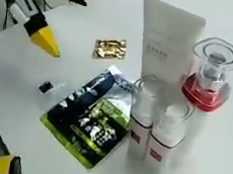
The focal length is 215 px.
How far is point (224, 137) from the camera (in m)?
0.28
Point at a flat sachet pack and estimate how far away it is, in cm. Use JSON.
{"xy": [87, 115], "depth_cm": 29.7}
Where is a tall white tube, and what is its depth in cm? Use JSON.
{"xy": [168, 42], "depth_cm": 18.4}
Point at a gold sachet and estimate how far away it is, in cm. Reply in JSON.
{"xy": [109, 50], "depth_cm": 42.6}
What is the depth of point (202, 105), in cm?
17.4
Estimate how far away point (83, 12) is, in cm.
54.6
